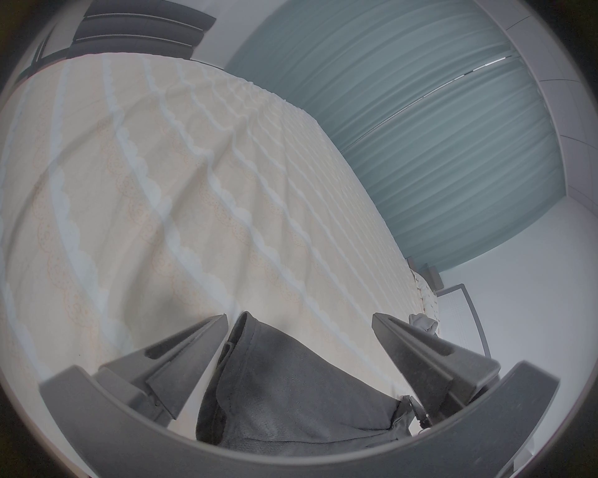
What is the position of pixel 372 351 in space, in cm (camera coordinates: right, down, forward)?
(14.4, 22.0, 25.6)

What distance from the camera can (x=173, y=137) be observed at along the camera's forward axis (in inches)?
5.31

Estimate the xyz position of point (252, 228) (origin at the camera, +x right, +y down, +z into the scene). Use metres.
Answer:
(-0.051, -0.011, 0.177)

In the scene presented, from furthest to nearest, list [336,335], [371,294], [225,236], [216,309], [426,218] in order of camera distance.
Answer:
[426,218], [371,294], [336,335], [225,236], [216,309]

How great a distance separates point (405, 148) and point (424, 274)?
1.358m

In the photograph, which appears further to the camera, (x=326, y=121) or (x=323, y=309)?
(x=326, y=121)

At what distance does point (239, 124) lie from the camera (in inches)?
9.59

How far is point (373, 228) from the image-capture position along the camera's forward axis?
705mm

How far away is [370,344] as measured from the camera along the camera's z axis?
0.859 ft

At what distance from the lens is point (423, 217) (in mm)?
1319

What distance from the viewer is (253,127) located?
11.14 inches

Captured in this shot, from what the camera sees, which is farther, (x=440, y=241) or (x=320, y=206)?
(x=440, y=241)

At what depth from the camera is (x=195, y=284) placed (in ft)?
0.363

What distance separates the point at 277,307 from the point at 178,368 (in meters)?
0.119

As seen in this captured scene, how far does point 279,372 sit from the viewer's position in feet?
0.379

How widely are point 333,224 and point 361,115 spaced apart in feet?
4.382

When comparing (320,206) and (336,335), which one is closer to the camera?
(336,335)

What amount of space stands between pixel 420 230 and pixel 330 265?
1.635 m

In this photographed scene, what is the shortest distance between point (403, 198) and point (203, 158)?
1.620m

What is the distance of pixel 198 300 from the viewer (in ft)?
0.351

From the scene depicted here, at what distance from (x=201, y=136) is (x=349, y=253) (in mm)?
345

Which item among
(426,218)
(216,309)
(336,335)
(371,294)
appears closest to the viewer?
(216,309)

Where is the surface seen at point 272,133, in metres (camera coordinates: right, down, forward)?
(-0.059, -0.247, 0.336)
